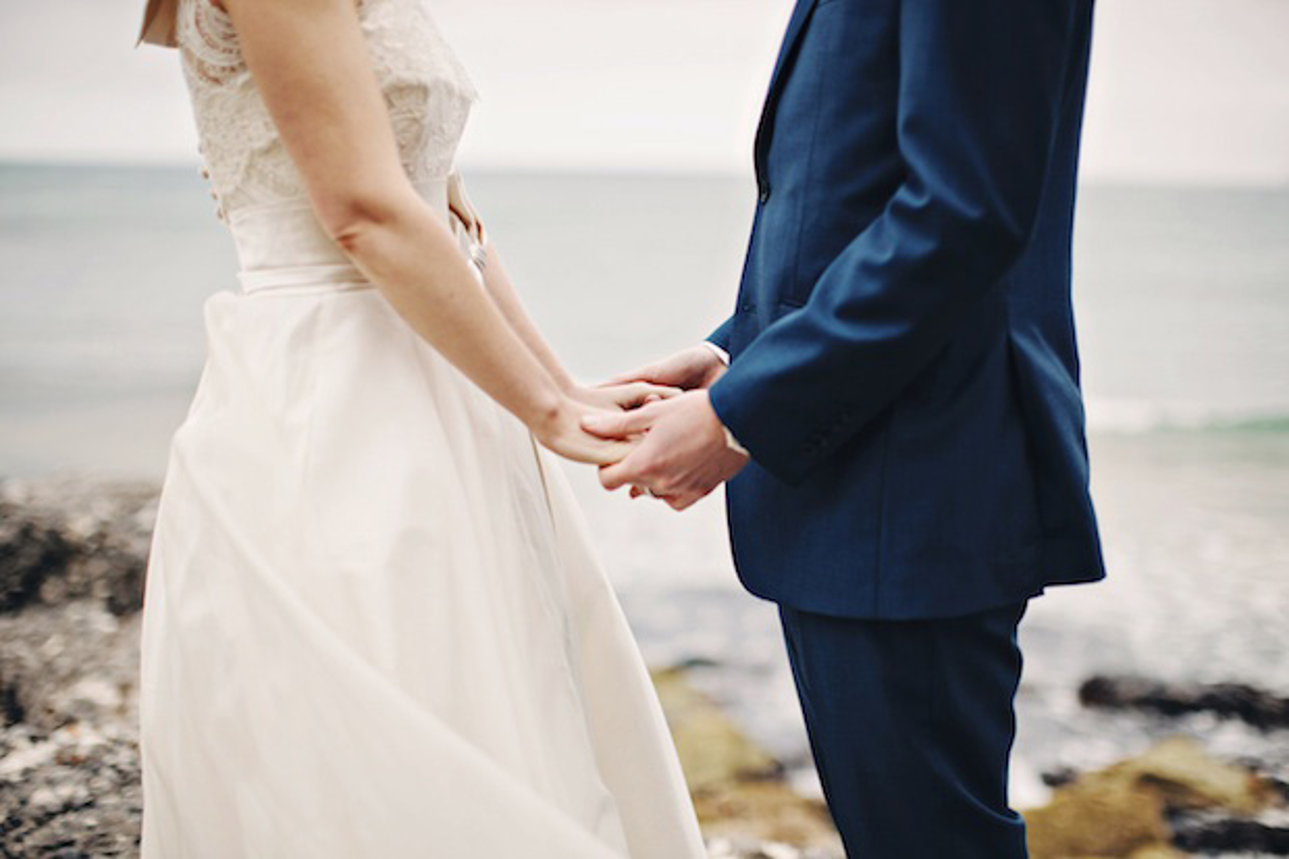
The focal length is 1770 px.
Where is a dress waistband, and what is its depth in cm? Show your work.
Location: (302, 246)
Opposite edges: (240, 261), (445, 215)
Size in pixels = sqrt((445 - 240)**2 + (261 - 215)**2) = 210 px
Actual size ~ 20.0 cm
Depth = focal length * actual size / size in pixels = 1770 * 20.0 / 210 = 168.6 cm
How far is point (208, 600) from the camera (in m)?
1.624
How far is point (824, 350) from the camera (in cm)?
150.6
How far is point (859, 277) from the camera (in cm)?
148.7
